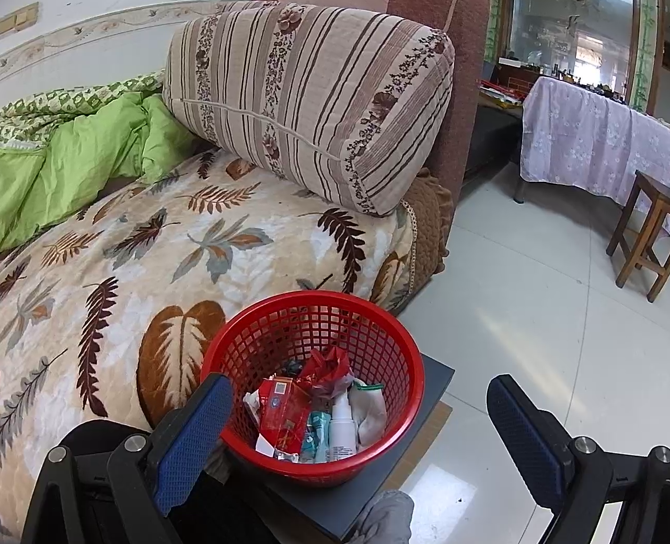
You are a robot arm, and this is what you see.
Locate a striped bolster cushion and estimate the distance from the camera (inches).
<309, 99>, 18.2 inches
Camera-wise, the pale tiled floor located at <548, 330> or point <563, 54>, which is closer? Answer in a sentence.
Weighing the pale tiled floor located at <548, 330> against point <563, 54> for camera distance, the nearer is the pale tiled floor located at <548, 330>.
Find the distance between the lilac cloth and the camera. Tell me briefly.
The depth of the lilac cloth is 42.6 inches.
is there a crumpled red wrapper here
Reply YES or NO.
YES
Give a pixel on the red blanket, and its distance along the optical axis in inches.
I don't see any red blanket in this image.
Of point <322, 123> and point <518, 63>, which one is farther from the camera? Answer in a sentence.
In this photo, of point <518, 63> and point <322, 123>, the more distant one is point <518, 63>.
